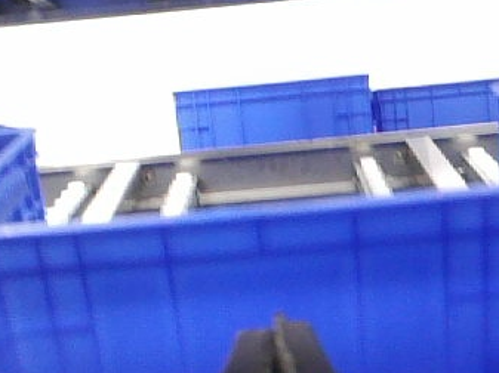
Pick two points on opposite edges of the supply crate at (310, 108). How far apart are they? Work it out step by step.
Real size: about 41.8 cm
Edge pixels: (178, 121), (370, 103)
Size in the image = sqrt((370 - 178)^2 + (121 - 103)^2) = 193 px
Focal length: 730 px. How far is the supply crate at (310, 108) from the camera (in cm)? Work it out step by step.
Depth = focal length * real size / size in the image = 730 * 41.8 / 193 = 158.1 cm
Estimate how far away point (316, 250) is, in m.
0.534
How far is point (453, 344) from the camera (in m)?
0.557
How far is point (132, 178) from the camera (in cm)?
114.9
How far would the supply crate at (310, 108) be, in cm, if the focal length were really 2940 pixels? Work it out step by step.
Depth = focal length * real size / size in the image = 2940 * 41.8 / 193 = 636.7 cm
